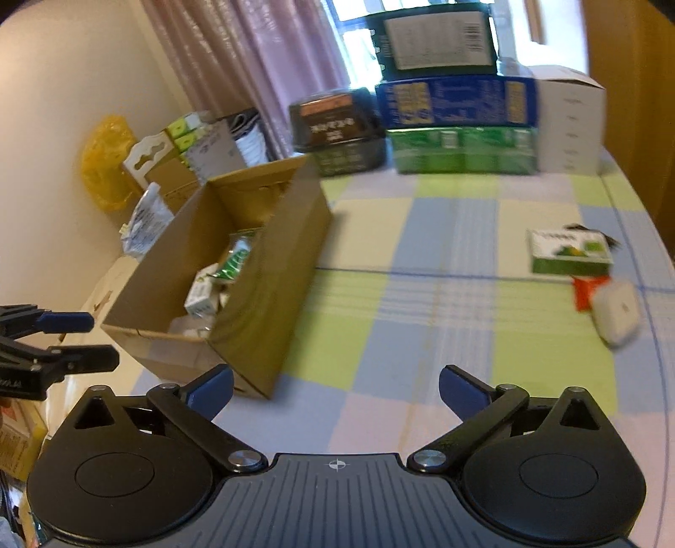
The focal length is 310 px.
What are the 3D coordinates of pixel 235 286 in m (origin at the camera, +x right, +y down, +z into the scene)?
(-0.095, -0.006, 0.288)

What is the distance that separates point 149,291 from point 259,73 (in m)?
1.470

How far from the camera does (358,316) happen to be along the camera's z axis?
0.388m

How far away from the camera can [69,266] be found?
3.848 ft

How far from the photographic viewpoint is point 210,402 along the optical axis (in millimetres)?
100

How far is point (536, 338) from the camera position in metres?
0.292

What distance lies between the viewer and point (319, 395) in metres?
0.329

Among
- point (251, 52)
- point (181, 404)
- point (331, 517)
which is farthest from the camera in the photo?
point (251, 52)

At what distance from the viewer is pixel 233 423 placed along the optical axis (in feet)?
1.088

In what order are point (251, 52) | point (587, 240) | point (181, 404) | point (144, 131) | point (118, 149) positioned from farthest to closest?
1. point (144, 131)
2. point (251, 52)
3. point (118, 149)
4. point (587, 240)
5. point (181, 404)

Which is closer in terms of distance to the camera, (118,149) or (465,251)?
(465,251)

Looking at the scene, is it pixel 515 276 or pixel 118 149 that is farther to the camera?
pixel 118 149

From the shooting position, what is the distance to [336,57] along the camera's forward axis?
1200 millimetres

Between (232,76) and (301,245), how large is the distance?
1.620 m

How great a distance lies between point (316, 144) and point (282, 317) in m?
0.373

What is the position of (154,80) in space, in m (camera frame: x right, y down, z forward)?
(-1.143, -1.329, 1.403)

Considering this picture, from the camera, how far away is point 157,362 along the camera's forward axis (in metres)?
0.342

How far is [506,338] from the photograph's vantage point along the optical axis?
30.6 centimetres

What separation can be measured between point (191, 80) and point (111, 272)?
123.3 centimetres

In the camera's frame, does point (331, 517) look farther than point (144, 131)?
No

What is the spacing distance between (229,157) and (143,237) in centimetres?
55.0

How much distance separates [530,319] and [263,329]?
0.980 ft

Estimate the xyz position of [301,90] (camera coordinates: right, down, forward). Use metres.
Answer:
(-0.184, -1.070, 1.427)
